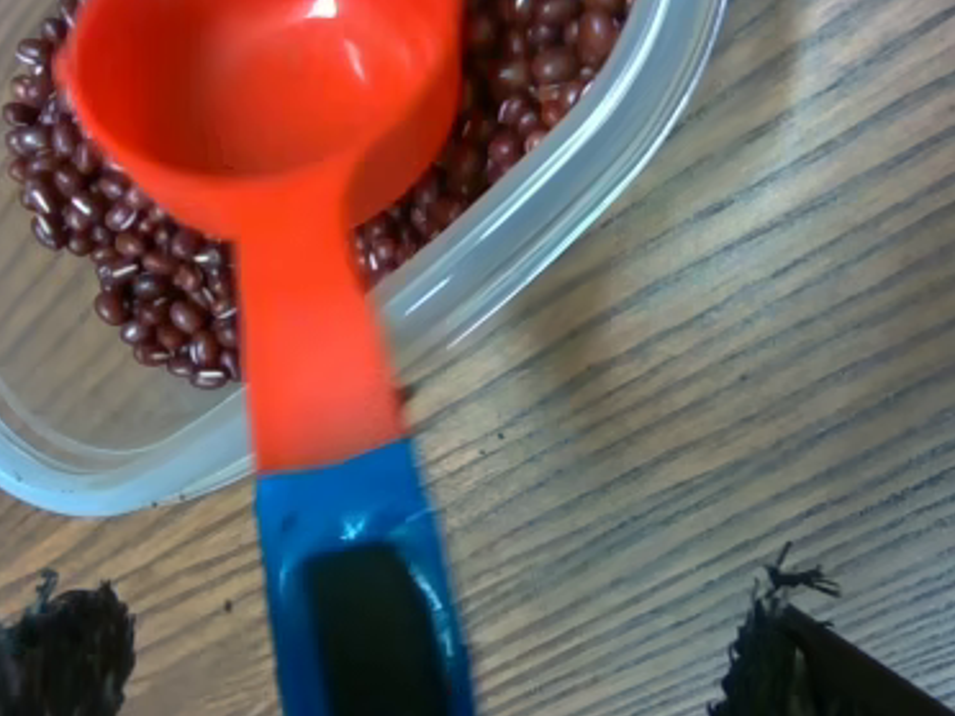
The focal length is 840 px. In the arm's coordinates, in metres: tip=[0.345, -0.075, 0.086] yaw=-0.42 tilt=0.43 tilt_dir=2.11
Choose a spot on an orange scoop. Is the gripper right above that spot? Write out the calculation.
Orange scoop: pixel (260, 52)
Where the gripper would land: (596, 419)
Offset right in the image ≈ -0.059 m
Offset up in the image ≈ 0.075 m
Image right, in the arm's axes = (cos(yaw), sin(yaw)) = (cos(-0.42), sin(-0.42)) = (0.913, -0.408)
Image up, in the arm's axes = (-sin(yaw), cos(yaw)) = (0.408, 0.913)
Move = offset right * image right + offset up * image up = -0.059 * (0.913, -0.408) + 0.075 * (0.408, 0.913) = (-0.023, 0.093) m
New position = tip + move = (0.345, -0.075) + (-0.023, 0.093) = (0.322, 0.018) m
Length of the move = sqrt((-0.023)^2 + 0.093^2) = 0.096 m
Lined up (within 0.02 m)? 0.096 >= 0.02, so no
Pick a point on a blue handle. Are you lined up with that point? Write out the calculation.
Blue handle: pixel (358, 591)
Where the gripper would land: (596, 419)
Offset right in the image ≈ -0.014 m
Offset up in the image ≈ -0.002 m
Image right, in the arm's axes = (cos(yaw), sin(yaw)) = (cos(-0.42), sin(-0.42)) = (0.913, -0.408)
Image up, in the arm's axes = (-sin(yaw), cos(yaw)) = (0.408, 0.913)
Move = offset right * image right + offset up * image up = -0.014 * (0.913, -0.408) + (-0.002) * (0.408, 0.913) = (-0.014, 0.004) m
New position = tip + move = (0.345, -0.075) + (-0.014, 0.004) = (0.331, -0.071) m
Length of the move = sqrt((-0.014)^2 + 0.004^2) = 0.015 m
Lined up (within 0.02 m)? 0.015 < 0.02, so yes
